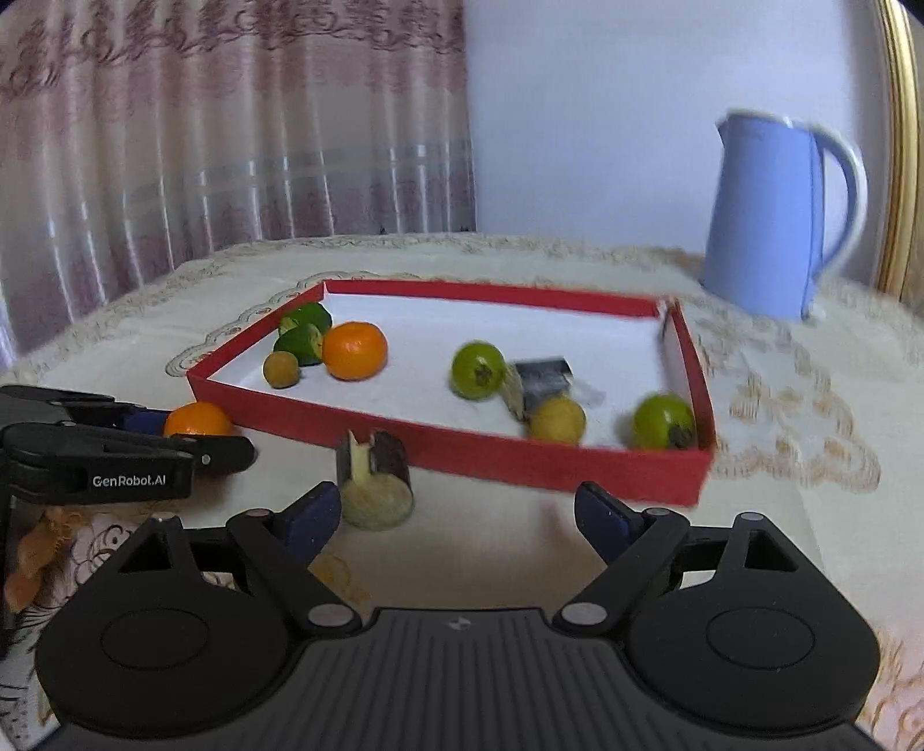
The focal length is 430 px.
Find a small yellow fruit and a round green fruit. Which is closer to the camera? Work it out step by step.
Small yellow fruit: at (280, 368), depth ≈ 27.9 cm
Round green fruit: at (479, 366), depth ≈ 25.3 cm
Comparison: 25.3 < 27.9
Closer: round green fruit
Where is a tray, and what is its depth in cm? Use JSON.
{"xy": [627, 348], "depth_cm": 31.6}
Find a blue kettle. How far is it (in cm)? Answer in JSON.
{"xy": [765, 261], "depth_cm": 36.9}
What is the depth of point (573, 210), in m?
1.150
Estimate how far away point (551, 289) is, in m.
0.339
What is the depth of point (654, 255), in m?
0.572
